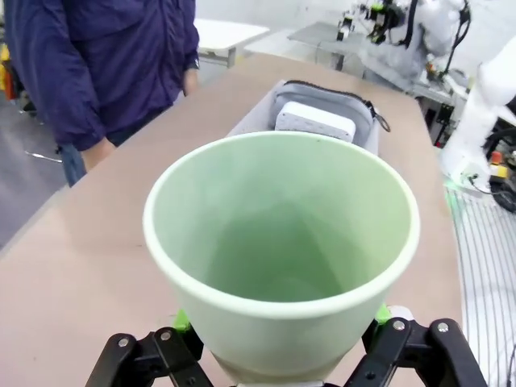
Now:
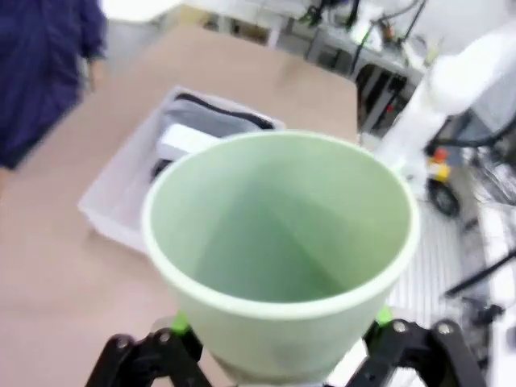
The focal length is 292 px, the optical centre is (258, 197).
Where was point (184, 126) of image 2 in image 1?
[298, 103]
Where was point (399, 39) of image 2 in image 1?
[441, 73]
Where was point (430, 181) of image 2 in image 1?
[491, 182]
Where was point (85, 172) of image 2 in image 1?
[203, 142]
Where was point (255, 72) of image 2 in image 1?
[333, 87]
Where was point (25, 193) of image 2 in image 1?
[139, 154]
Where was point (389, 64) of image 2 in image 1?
[436, 95]
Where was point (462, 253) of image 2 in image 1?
out of view
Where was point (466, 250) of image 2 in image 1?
out of view
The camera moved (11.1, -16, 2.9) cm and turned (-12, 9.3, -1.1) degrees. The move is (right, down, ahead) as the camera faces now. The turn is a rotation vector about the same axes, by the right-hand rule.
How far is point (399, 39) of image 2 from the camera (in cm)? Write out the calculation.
Match in image 1: (441, 73)
Lens distortion: too large to triangulate
Depth ≈ 170.0 cm
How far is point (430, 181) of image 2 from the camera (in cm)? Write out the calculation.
Match in image 1: (491, 182)
Lens distortion: too large to triangulate
Depth ≈ 88.0 cm
